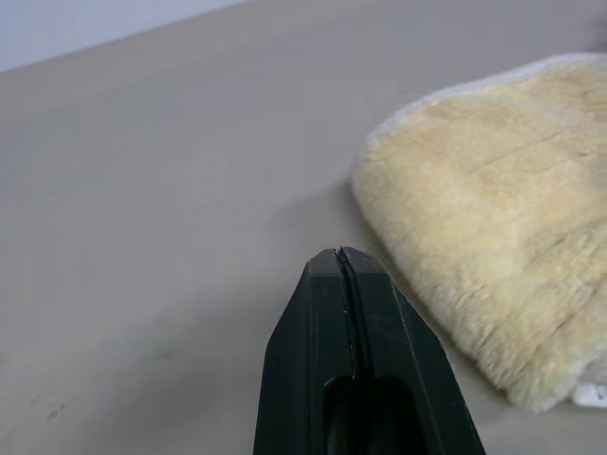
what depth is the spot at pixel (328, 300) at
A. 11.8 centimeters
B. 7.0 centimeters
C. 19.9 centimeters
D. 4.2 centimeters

B

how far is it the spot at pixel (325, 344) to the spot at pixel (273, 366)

1.0 centimeters

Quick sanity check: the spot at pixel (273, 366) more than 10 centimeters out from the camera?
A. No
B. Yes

A

